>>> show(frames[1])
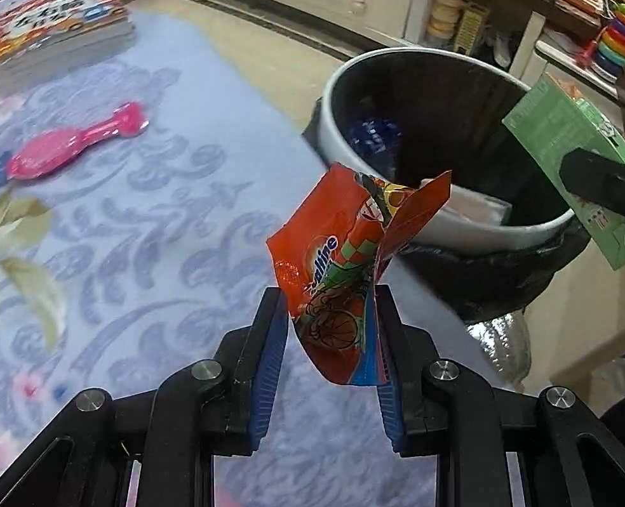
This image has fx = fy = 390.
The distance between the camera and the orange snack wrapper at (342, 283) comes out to 10.5 centimetres.
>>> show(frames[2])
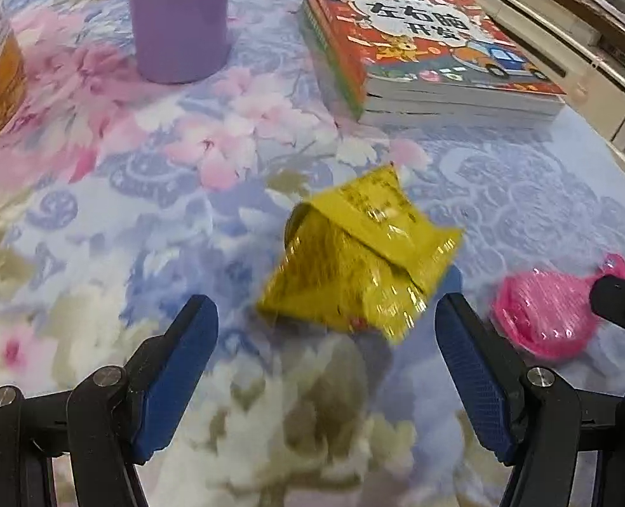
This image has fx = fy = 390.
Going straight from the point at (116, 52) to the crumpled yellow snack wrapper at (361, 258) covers 23.5 centimetres.
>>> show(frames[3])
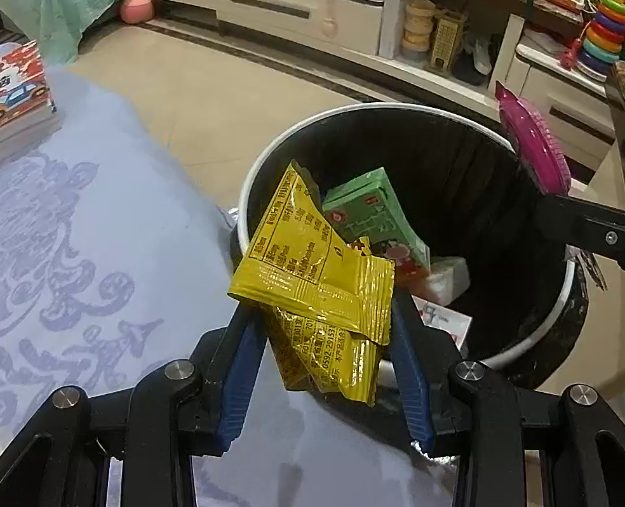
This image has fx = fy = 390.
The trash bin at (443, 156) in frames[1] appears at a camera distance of 35.0 centimetres.
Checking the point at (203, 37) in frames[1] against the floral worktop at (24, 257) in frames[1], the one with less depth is the floral worktop at (24, 257) in frames[1].
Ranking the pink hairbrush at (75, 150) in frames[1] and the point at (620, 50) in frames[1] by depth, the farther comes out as the point at (620, 50) in frames[1].
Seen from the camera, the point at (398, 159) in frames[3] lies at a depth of 29.0 centimetres.
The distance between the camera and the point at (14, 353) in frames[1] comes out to 15.2 centimetres.
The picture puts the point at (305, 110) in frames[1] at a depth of 104.7 centimetres.
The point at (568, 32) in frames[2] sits 91.3 centimetres from the camera.
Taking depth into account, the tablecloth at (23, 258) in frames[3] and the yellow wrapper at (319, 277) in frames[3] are 21.1 centimetres apart.
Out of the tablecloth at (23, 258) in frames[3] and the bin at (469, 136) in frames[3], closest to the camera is the tablecloth.
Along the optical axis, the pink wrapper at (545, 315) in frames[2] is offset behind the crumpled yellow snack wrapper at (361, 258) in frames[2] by 2.7 centimetres.
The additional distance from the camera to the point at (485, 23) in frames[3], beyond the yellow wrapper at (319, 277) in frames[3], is 89.3 centimetres.
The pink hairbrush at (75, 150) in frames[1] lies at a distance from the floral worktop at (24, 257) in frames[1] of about 8.0 centimetres.
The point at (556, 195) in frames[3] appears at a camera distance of 13.5 centimetres.
